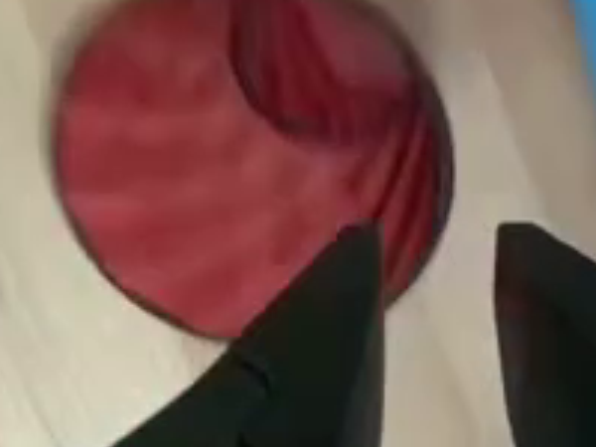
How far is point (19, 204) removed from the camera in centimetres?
34.7

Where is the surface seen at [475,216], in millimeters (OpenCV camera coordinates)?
(57, -3, 312)

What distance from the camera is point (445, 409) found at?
1.137 ft

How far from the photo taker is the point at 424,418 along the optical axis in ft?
1.145

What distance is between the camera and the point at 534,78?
28.9cm

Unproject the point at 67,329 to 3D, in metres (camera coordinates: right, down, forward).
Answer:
(-0.085, 0.038, 0.365)

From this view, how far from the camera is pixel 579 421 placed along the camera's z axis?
81 millimetres

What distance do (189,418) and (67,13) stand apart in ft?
0.879

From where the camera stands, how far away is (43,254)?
0.354 meters

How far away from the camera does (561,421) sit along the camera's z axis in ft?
0.280

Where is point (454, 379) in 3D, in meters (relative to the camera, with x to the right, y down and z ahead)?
(0.054, 0.053, 0.340)

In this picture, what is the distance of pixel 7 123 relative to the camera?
0.335 meters

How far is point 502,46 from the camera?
287mm
